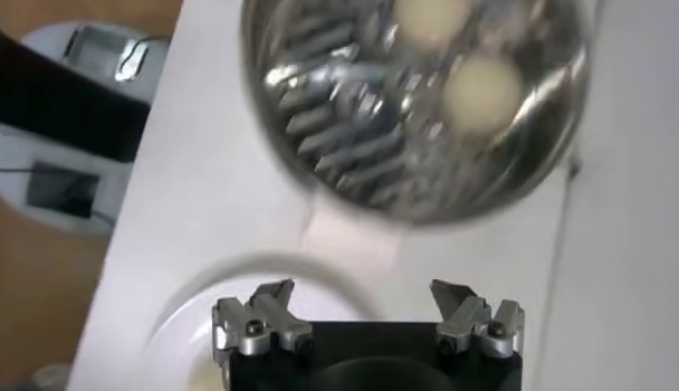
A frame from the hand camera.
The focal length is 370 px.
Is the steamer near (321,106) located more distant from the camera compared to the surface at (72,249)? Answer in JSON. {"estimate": false}
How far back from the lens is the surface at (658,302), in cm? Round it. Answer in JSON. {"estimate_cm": 51}
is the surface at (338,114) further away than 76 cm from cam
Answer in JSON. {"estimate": false}
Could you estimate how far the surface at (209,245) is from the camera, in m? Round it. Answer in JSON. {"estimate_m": 0.48}
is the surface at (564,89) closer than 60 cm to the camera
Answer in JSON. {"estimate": true}
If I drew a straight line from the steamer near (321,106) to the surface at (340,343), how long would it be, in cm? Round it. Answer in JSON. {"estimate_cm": 26}
